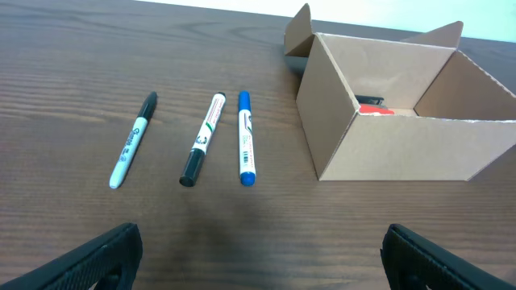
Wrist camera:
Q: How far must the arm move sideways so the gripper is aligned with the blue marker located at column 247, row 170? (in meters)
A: 0.011 meters left
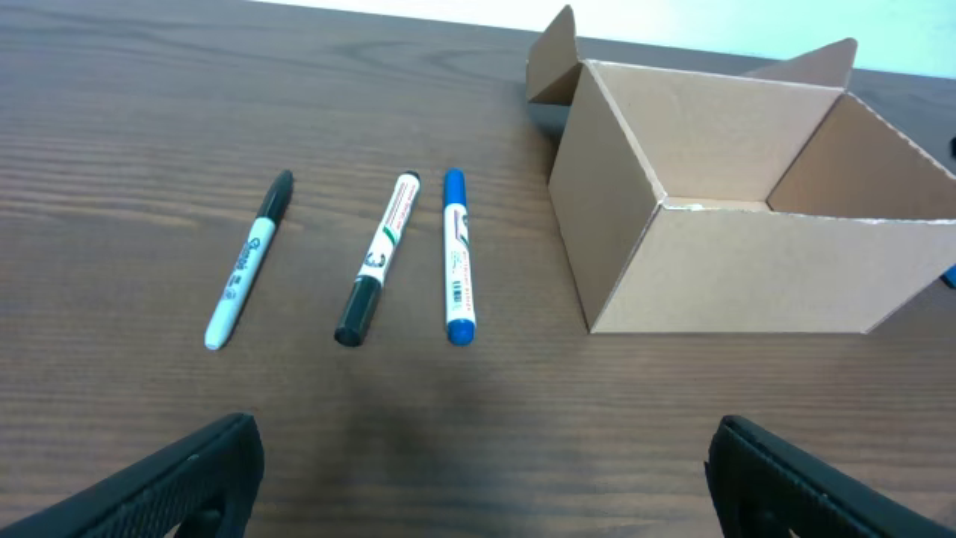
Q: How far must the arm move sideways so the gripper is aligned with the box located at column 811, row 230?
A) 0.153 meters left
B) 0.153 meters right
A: B
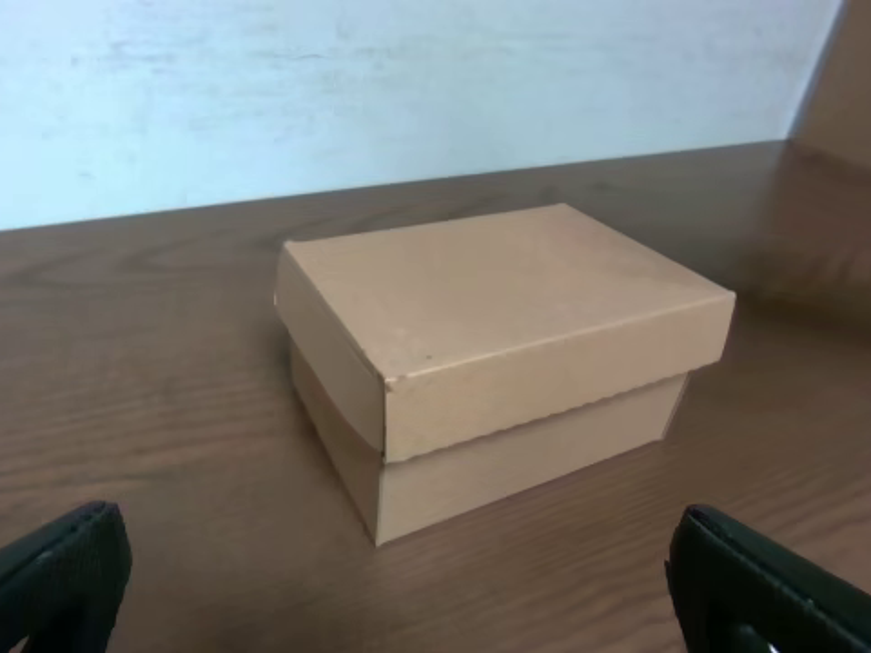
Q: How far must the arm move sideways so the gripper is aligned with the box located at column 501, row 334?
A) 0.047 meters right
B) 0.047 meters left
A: A
